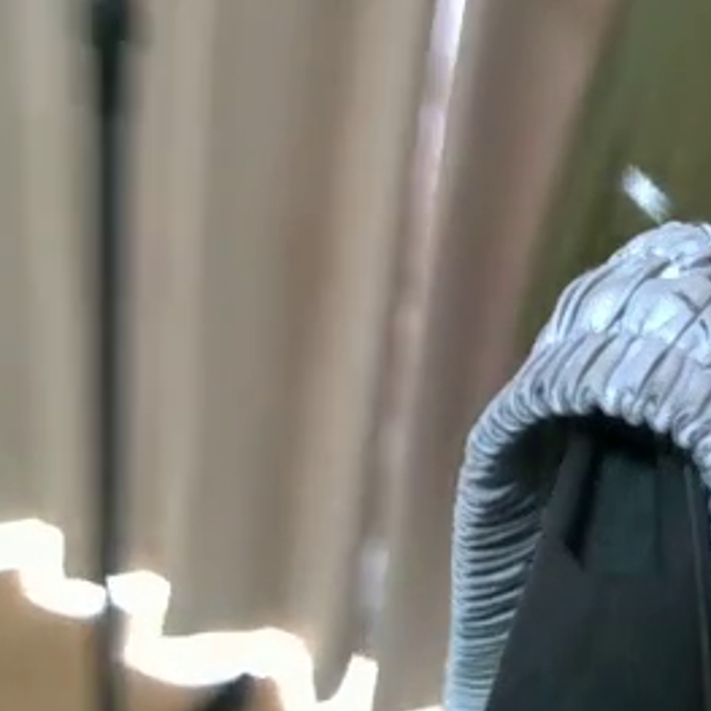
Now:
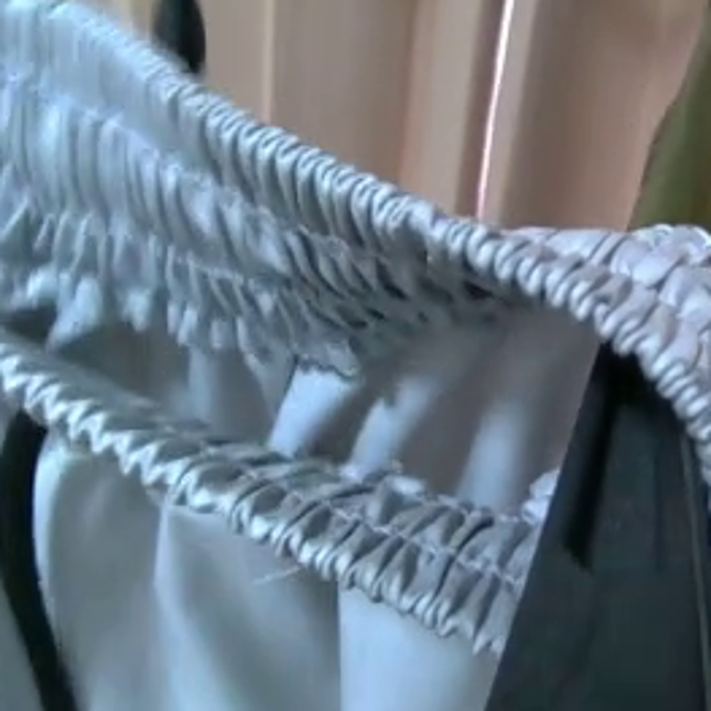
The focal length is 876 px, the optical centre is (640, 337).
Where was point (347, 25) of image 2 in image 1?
[284, 6]
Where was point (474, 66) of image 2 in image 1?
[415, 52]
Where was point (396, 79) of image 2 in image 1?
[334, 64]
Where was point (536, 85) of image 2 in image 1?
[480, 72]
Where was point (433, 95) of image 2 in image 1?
[373, 82]
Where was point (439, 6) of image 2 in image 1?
out of view
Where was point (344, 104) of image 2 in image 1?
[280, 87]
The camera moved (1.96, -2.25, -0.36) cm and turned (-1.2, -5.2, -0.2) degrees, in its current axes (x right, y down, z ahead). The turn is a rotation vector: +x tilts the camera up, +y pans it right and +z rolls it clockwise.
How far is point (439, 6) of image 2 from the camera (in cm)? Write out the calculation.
Match in image 1: out of view, so can't triangulate
Estimated depth ≈ 67.9 cm
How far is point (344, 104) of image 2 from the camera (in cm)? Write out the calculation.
Match in image 1: (280, 87)
Lens distortion: small
Without the rotation = (280, 87) rotated by (1.2, 5.2, 0.2) degrees = (369, 74)
Shift in y = 74 − 104 = -30 px
Pixels from centre = 74 − 337 = -263 px
Depth = (focal length × move down − pixels from centre × move ahead) / shift = (876 × (-2.25) − (-263) × (-0.36)) / (-30) = (-1971 − 94.68) / (-30) = -2065.68 / (-30) = 68.9 cm
